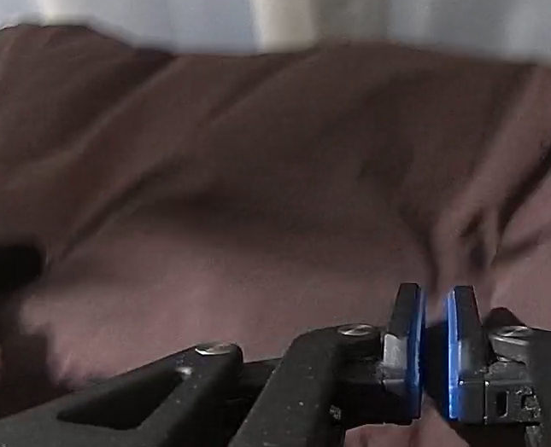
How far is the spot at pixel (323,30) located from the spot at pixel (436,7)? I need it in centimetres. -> 9.0 cm
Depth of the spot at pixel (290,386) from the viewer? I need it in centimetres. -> 8.1 cm
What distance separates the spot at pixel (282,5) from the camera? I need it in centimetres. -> 45.6 cm
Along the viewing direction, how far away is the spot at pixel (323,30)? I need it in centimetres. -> 47.9 cm
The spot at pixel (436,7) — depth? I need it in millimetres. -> 448 mm
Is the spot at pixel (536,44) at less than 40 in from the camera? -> Yes
